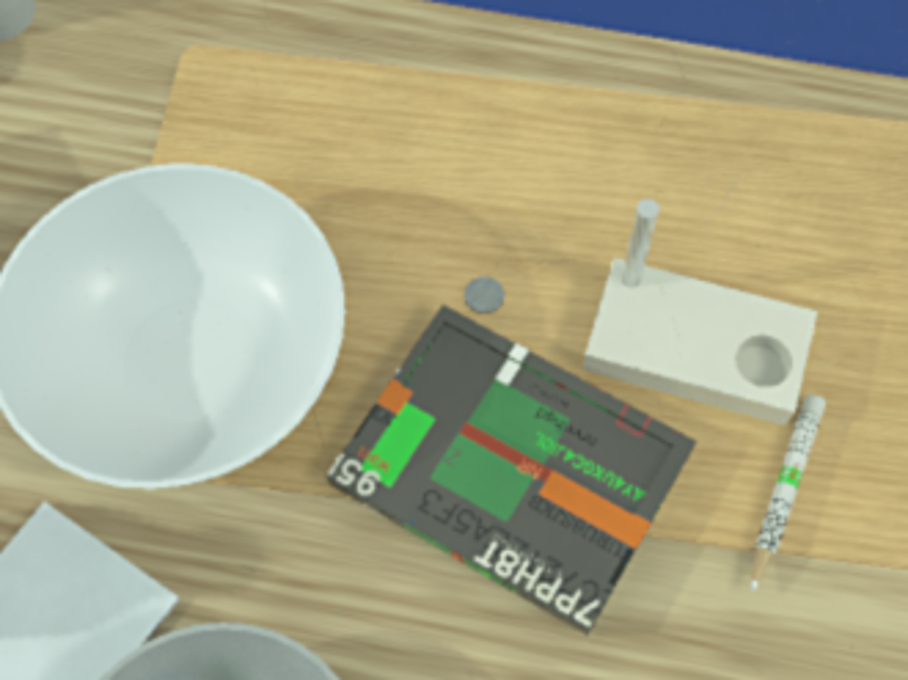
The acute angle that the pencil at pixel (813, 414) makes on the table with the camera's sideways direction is 67°.
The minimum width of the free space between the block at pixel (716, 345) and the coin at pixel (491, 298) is 5.2 centimetres.
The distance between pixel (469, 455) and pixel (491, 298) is 9.7 centimetres.
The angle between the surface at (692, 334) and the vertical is 90°.
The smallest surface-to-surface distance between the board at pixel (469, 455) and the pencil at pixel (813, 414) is 4.5 centimetres.
